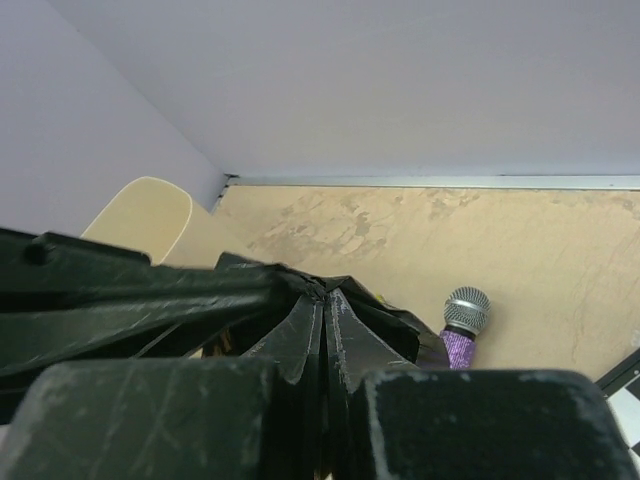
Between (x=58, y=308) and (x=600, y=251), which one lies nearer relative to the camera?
(x=58, y=308)

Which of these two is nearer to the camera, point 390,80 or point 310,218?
point 390,80

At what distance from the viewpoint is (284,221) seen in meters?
0.743

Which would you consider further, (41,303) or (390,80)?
(390,80)

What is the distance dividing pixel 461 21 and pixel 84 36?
2.170 feet

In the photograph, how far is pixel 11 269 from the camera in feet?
0.402

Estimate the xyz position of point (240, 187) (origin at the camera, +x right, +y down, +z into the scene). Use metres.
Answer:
(-0.197, -0.132, 0.887)

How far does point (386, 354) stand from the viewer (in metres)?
0.083

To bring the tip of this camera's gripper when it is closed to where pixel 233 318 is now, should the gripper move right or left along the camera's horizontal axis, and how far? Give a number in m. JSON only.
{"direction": "left", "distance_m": 0.033}

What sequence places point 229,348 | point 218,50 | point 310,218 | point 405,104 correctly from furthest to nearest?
point 310,218, point 218,50, point 405,104, point 229,348

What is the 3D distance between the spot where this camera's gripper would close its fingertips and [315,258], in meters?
0.503

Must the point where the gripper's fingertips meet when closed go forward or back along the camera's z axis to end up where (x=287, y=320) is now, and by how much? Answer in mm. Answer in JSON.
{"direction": "back", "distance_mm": 44}

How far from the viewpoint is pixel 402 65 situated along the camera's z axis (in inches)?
19.08

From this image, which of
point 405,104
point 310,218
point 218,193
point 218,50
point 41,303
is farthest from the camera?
point 218,193

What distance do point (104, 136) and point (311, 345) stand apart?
0.818 m

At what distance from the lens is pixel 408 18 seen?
0.430 m

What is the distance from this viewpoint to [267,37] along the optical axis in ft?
1.751

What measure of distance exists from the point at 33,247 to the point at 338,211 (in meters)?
0.572

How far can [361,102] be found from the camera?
1.862 ft

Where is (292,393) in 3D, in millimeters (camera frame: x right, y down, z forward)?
(-4, 16, 43)

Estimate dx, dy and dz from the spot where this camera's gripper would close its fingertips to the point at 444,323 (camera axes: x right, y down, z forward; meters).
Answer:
(0.145, 0.077, 0.334)

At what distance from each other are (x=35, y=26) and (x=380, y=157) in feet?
2.010

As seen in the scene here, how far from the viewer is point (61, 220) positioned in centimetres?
70.4

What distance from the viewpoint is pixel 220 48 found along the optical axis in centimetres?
58.8

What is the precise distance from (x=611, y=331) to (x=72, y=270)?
46.3 cm

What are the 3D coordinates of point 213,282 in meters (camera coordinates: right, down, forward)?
(-0.040, 0.013, 0.138)
